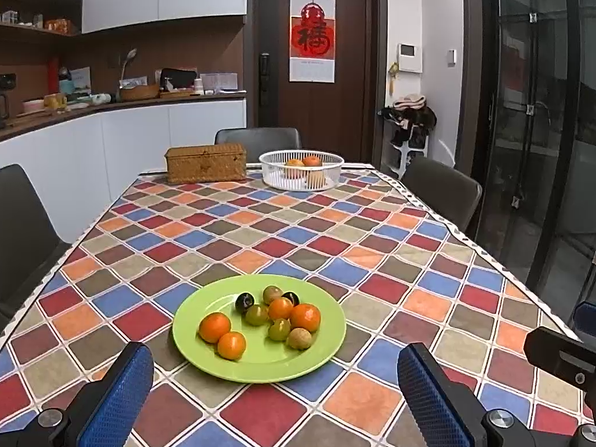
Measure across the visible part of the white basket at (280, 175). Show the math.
True size ≈ 23.2 cm
Edges: (261, 169), (340, 171)
Apparent size = √((340 − 261)² + (171 − 169)²) = 79 px
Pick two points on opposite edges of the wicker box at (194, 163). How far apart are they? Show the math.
True size ≈ 25.0 cm
Edges: (166, 165), (245, 161)
Apparent size = √((245 − 166)² + (165 − 161)²) = 79 px
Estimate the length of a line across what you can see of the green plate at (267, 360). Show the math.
True size ≈ 21.8 cm
Edges: (172, 328), (345, 328)
Apparent size = 345 − 172 = 173 px
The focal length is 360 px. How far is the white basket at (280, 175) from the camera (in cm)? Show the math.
Depth = focal length × true size / apparent size = 360 × 23.2 / 79 = 105.7 cm
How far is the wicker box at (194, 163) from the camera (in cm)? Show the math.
Depth = focal length × true size / apparent size = 360 × 25.0 / 79 = 113.9 cm
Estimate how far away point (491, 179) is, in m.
1.790
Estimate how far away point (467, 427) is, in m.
0.072
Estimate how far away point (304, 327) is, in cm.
43.0
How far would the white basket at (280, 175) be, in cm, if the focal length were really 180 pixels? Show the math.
Depth = focal length × true size / apparent size = 180 × 23.2 / 79 = 52.9 cm
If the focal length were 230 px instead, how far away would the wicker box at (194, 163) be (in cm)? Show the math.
Depth = focal length × true size / apparent size = 230 × 25.0 / 79 = 72.8 cm
